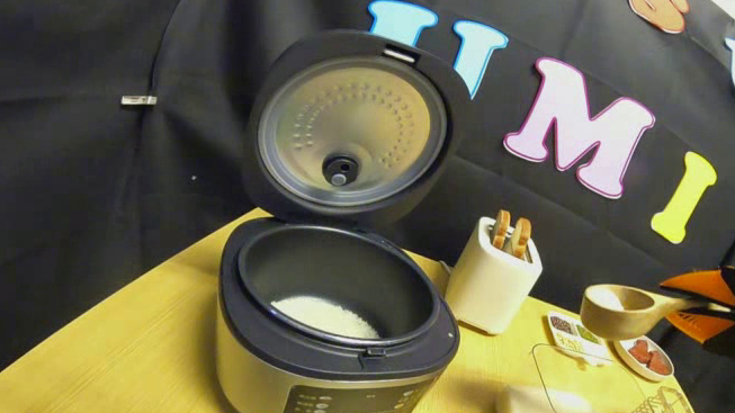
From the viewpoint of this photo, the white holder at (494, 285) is 552 millimetres away.
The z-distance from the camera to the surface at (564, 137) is 749 millimetres.
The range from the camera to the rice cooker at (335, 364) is 239 millimetres.
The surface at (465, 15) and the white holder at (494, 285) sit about 677 millimetres from each other.
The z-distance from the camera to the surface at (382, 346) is 264 millimetres.
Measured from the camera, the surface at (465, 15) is 709 millimetres away.
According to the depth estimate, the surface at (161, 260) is 905 millimetres from the camera.
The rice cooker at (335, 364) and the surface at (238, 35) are 871 millimetres apart.
